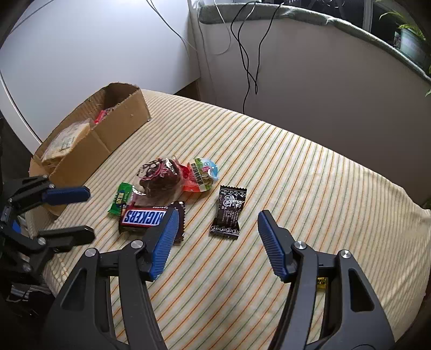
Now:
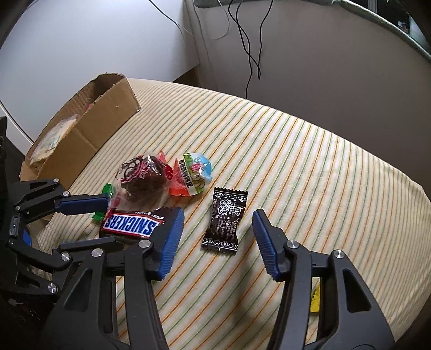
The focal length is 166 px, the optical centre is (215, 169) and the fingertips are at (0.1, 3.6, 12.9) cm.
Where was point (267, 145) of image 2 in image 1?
[262, 153]
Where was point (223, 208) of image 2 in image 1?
[228, 201]
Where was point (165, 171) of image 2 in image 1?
[181, 172]
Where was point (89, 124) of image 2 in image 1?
[106, 128]
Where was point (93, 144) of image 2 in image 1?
[107, 147]
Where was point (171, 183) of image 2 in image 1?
[185, 182]
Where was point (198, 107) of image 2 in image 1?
[204, 120]
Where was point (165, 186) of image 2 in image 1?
[180, 184]
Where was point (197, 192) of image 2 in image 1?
[206, 189]
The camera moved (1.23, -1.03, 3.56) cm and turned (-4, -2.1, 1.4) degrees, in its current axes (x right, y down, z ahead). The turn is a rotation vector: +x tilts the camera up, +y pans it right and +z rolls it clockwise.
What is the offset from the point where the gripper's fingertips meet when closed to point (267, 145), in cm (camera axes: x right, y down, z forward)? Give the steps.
Same point in image 1: (262, 153)
Lens distortion: small
With the camera's turn undone = (262, 153) rotated by (4, 2.1, -1.4) degrees = (269, 140)
Parallax in y = 140 - 145 = -5 px, too small to triangulate
Estimated depth ≈ 16.3 cm
Right of the camera ≈ 5.2 cm
Down from the camera ≈ -2.5 cm
From the fingertips = (right, down, depth) - fingertips = (5.2, -2.5, 16.3) - (0.1, 3.6, 12.9) = (5.1, -6.1, 3.4) cm
Between the fingers? no
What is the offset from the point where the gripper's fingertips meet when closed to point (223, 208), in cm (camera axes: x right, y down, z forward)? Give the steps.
Same point in image 1: (228, 201)
Lens distortion: small
With the camera's turn undone = (228, 201) rotated by (4, 2.1, -1.4) degrees = (235, 189)
Parallax in y = 189 - 208 = -19 px
Pixels from centre = 189 - 169 = 20 px
Depth = (focal length * move down - pixels from centre * move ahead) / parallax = (166 * (-1.03) - 20 * 3.56) / (-19) = (-170.98 - 71.2) / (-19) = -242.18 / (-19) = 12.7 cm
Right of the camera = (x - centre x) * depth / focal length = (223 - 215) * 12.7 / 166 = 0.6 cm
Down from the camera = (y - centre y) * depth / focal length = (208 - 169) * 12.7 / 166 = 3.0 cm
From the fingertips = (right, down, depth) - fingertips = (0.6, 3.0, 12.7) - (0.1, 3.6, 12.9) = (0.5, -0.6, -0.2) cm
Between the fingers? yes
